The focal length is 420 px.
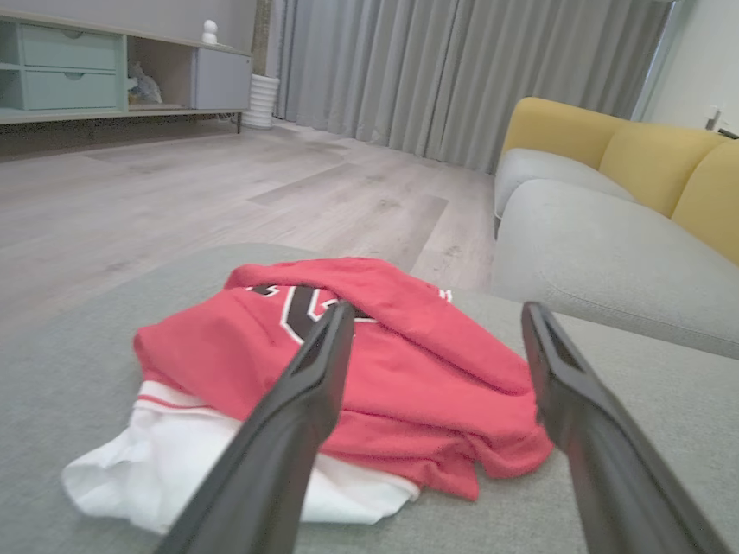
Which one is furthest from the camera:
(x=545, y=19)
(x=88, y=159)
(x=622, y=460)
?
(x=545, y=19)

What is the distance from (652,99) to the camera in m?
2.687

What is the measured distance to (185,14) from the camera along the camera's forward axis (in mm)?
2620

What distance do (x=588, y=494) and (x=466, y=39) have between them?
374.6cm

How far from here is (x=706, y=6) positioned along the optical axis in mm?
2198

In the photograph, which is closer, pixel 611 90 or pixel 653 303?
pixel 653 303

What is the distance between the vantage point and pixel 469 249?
1690 mm

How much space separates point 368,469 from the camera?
0.207 meters

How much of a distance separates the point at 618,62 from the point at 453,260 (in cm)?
265.5

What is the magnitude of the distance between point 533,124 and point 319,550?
2.874m

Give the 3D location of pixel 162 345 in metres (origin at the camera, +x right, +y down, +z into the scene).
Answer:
(-0.110, 0.037, 0.245)

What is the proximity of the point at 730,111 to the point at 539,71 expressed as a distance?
1.708 meters

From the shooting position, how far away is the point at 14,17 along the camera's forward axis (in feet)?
4.838

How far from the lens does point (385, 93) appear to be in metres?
3.520

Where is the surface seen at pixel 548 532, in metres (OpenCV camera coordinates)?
(0.087, 0.126, 0.192)

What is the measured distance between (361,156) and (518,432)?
9.800ft

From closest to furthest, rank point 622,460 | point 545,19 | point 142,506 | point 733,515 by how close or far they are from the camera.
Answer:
point 622,460, point 142,506, point 733,515, point 545,19

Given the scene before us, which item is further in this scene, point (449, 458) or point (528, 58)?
point (528, 58)

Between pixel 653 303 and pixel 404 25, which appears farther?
pixel 404 25

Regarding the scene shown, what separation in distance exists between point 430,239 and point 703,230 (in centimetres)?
95.7

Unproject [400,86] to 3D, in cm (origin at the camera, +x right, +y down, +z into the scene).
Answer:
(26.1, -155.6, 346.9)

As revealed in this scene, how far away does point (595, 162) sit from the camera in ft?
8.147

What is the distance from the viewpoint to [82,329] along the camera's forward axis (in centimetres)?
30.9
